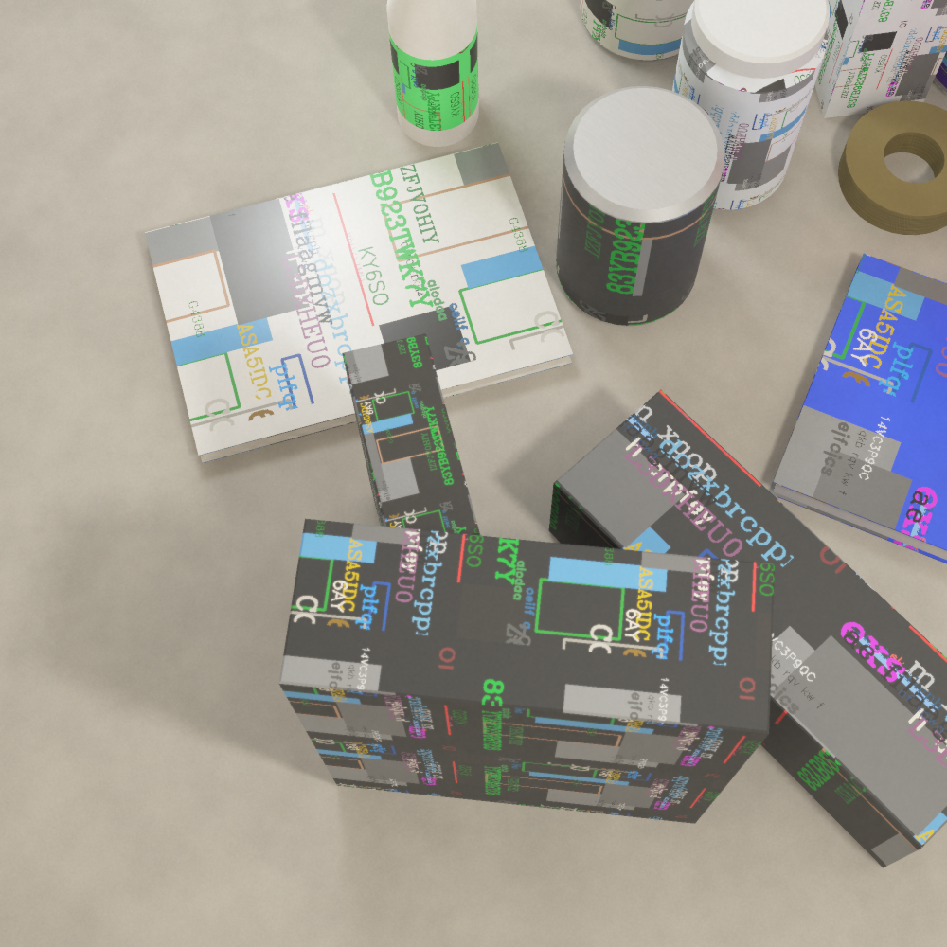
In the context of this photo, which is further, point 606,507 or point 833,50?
point 833,50

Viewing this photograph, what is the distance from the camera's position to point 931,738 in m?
0.62

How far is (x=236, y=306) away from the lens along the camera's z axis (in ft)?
2.52

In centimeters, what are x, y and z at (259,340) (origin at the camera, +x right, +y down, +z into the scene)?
(-11.0, -6.8, 76.0)

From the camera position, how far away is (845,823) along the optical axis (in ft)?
2.19

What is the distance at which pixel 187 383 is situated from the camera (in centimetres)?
75.1

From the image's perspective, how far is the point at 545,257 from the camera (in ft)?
2.58

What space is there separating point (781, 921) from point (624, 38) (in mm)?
467

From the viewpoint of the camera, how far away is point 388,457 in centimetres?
57.9

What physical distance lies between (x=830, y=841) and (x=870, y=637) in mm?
102

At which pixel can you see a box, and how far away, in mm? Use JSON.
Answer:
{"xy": [826, 623], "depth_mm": 643}

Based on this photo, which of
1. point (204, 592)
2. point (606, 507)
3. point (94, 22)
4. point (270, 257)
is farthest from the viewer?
point (94, 22)

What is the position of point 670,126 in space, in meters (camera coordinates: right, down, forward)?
(0.091, -0.160, 0.687)

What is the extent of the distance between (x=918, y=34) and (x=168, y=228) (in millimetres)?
400

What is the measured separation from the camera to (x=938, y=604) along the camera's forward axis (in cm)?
71.4

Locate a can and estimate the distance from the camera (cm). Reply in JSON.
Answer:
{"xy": [636, 204], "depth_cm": 67.2}

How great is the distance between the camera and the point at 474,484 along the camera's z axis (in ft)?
2.43

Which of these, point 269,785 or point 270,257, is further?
point 270,257

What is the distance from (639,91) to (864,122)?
16.5cm
